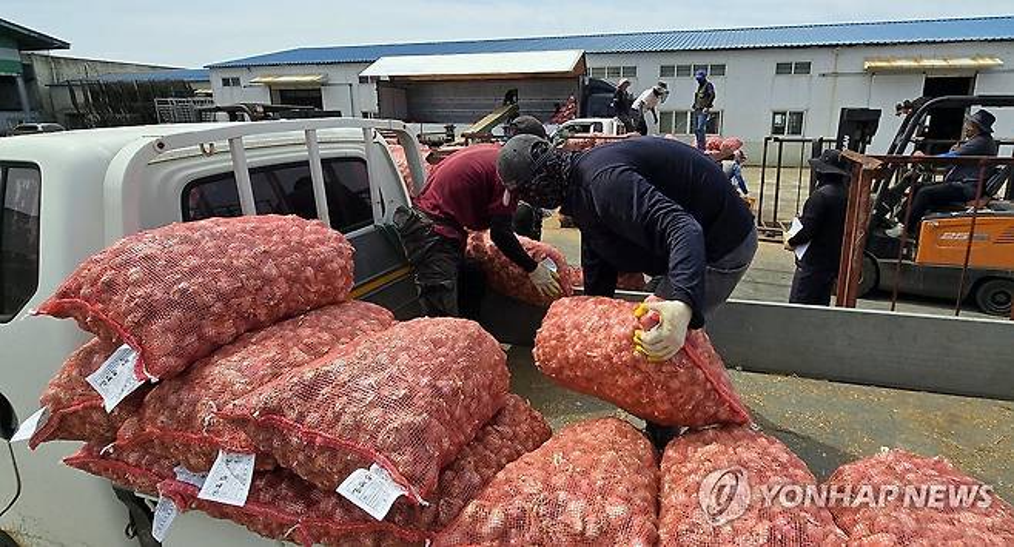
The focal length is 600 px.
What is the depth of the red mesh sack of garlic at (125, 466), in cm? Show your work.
Endpoints: (75, 452), (165, 480)
Real size ≈ 28.1 cm
Size in the image = sqrt((165 - 75)^2 + (480 - 452)^2) = 94 px
Depth = focal length * real size / size in the image = 600 * 28.1 / 94 = 179.4 cm
